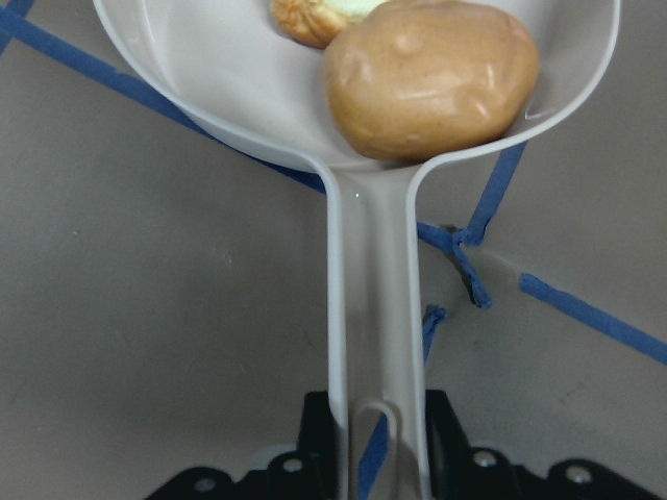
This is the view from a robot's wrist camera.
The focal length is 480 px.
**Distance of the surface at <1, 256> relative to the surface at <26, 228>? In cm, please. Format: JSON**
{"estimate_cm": 1.6}

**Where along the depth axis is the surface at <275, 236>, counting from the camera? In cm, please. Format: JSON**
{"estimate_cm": 22.5}

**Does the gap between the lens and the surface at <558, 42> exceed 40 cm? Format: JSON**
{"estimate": false}

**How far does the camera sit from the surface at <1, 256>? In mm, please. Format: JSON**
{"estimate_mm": 211}

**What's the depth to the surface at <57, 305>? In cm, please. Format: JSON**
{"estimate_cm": 21.2}

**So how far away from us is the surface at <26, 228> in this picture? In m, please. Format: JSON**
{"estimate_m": 0.213}

